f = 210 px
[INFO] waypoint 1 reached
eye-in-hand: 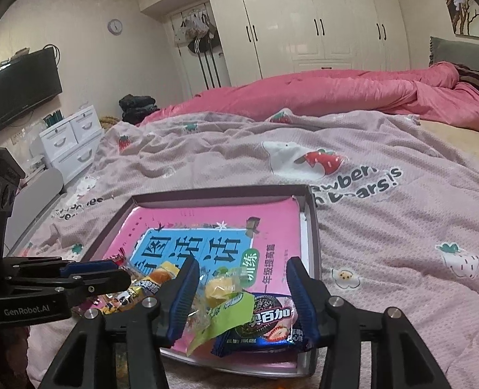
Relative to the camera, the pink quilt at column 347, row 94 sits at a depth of 22.0 in.
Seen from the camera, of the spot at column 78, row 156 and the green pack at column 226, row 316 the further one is the spot at column 78, row 156.
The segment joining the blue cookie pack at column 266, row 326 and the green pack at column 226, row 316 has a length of 1.3 in.
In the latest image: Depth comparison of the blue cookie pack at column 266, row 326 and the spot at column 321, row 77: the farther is the spot at column 321, row 77.
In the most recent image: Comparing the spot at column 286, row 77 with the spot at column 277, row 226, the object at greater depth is the spot at column 286, row 77.
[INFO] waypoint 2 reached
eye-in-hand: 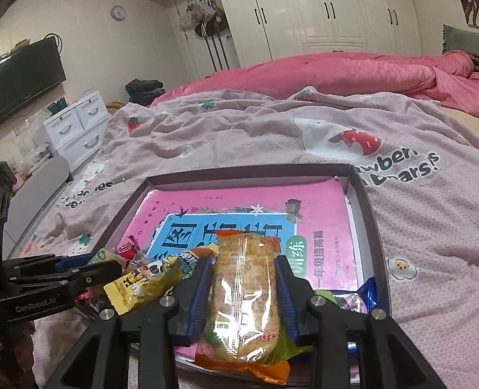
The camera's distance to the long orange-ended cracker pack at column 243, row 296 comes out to 3.8 in.
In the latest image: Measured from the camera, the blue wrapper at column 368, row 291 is 4.6 in away.
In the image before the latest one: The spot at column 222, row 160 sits 16.7 in from the camera.
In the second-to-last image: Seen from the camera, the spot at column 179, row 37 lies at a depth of 96.3 in.
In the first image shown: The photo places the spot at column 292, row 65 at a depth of 80.5 in.
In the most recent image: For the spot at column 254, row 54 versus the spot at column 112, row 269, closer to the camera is the spot at column 112, row 269.
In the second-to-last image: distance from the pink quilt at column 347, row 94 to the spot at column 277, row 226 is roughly 22.7 in
